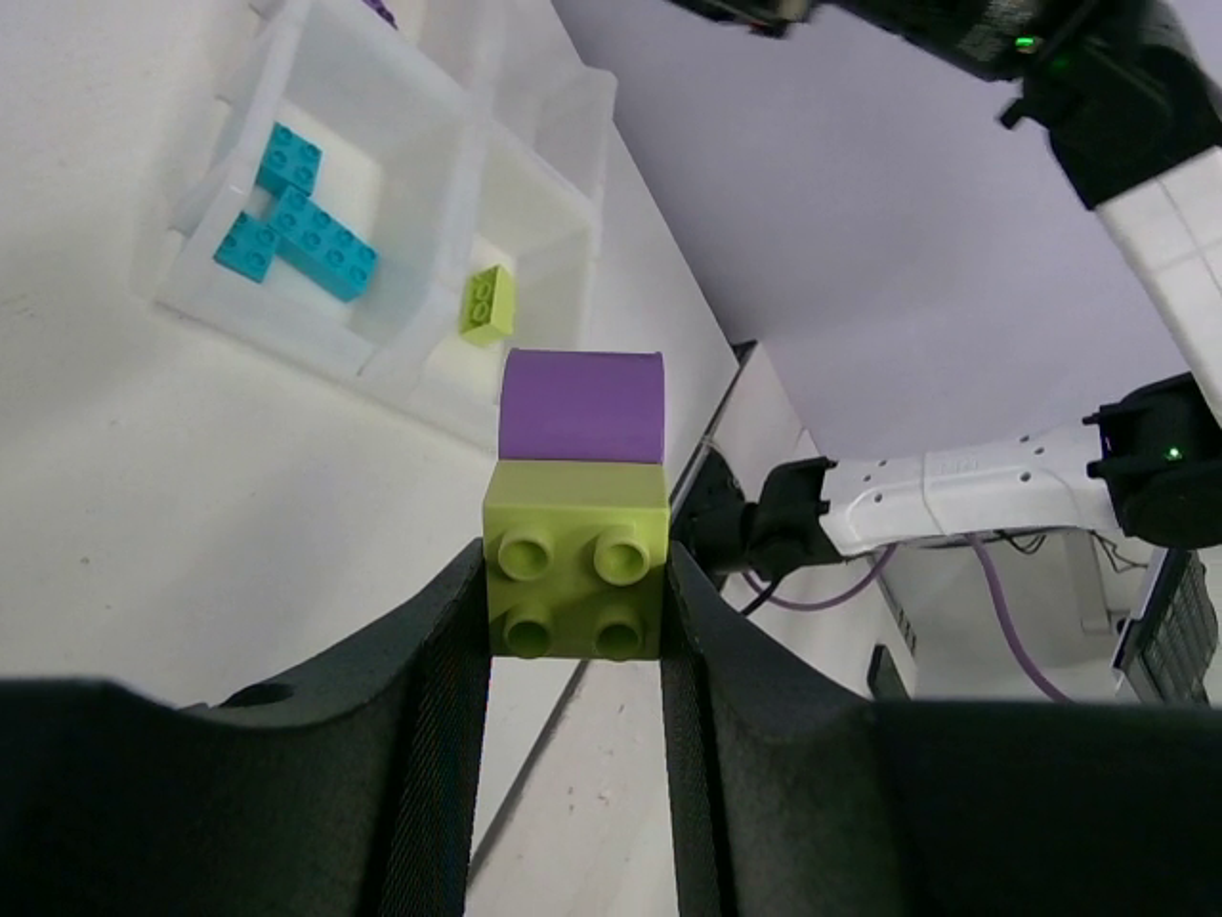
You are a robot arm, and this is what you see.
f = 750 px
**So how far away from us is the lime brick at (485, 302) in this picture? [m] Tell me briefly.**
From the viewpoint of this photo, the lime brick at (485, 302) is 0.517 m away.

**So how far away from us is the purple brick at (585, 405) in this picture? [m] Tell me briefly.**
From the viewpoint of this photo, the purple brick at (585, 405) is 0.142 m away.

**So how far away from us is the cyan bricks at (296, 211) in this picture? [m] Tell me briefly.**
From the viewpoint of this photo, the cyan bricks at (296, 211) is 0.417 m away.

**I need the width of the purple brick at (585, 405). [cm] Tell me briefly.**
The purple brick at (585, 405) measures 3.1 cm across.

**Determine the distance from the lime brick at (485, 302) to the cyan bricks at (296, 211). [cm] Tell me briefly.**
Straight-line distance, the lime brick at (485, 302) to the cyan bricks at (296, 211): 13.8 cm.

